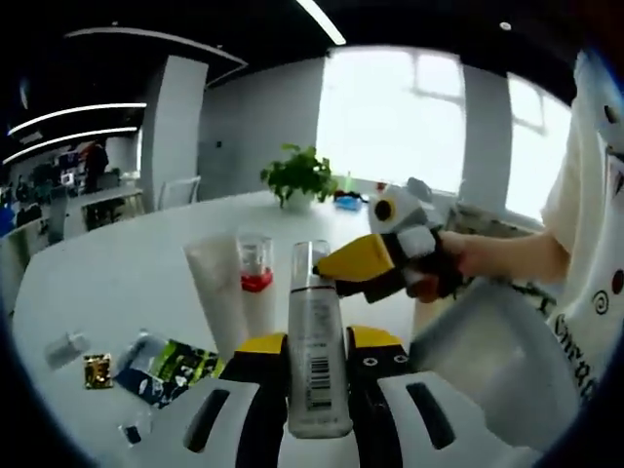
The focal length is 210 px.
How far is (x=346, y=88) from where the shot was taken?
207.0 centimetres

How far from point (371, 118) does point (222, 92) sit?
2.598 m

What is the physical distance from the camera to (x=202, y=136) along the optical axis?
9.900 ft

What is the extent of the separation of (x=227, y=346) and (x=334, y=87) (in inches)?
109.16

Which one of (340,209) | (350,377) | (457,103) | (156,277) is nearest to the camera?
(350,377)

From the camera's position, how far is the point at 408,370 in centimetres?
6.1

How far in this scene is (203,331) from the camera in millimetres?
264

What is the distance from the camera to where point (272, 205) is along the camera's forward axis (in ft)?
3.733

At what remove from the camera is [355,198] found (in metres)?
1.225

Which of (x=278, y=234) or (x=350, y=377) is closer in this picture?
(x=350, y=377)

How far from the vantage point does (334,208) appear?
119.6 centimetres

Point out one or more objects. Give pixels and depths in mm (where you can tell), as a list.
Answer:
- white table (117, 283)
- small gold packet (96, 370)
- potted plant (297, 175): 960 mm
- white tube (216, 292): 154 mm
- white bottle (314, 375): 74 mm
- red-collared pump bottle (255, 283): 202 mm

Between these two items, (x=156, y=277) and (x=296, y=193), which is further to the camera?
(x=296, y=193)

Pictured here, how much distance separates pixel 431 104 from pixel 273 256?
7.800ft

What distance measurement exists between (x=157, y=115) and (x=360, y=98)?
2.578m

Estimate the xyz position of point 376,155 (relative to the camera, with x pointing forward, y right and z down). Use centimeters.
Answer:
(218.5, 69.0, -89.2)

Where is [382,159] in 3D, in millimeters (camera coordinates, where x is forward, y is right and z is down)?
(2170, 753, -843)

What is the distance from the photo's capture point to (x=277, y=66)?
226.8 cm
